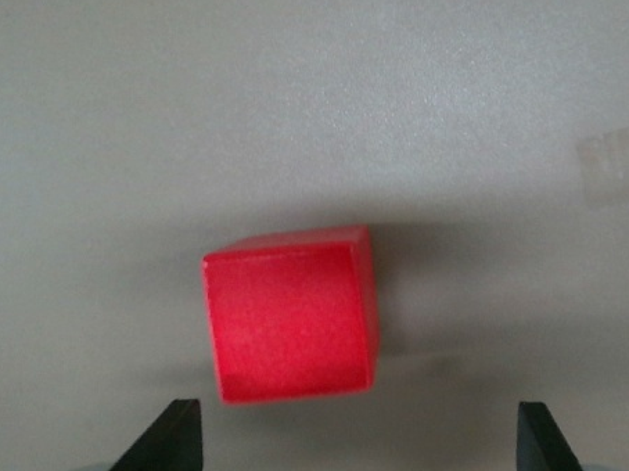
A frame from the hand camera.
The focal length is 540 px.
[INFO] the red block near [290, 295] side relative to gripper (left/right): left
